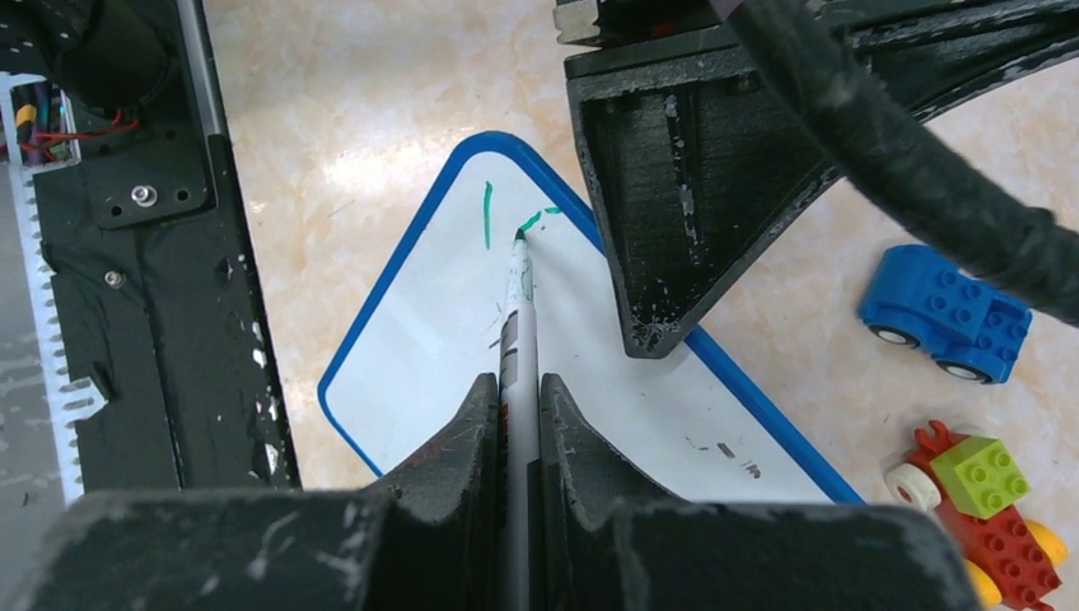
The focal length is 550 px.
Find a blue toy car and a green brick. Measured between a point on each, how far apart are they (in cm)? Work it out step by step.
Blue toy car: pixel (934, 311), depth ≈ 31.3 cm
Green brick: pixel (976, 470), depth ≈ 29.5 cm
Difference across the image ≈ 8.7 cm
Depth difference = 31.3 − 29.5 = 1.8 cm
Straight-line distance = √(difference across the image² + depth difference²) = √(8.7² + 1.8²) = 8.9 cm
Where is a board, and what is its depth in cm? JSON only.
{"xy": [680, 410], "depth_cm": 17.6}
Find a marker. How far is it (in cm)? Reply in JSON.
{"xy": [518, 372], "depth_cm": 13.2}
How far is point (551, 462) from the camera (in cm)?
8.6
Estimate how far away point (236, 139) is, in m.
0.352
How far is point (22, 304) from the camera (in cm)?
33.0
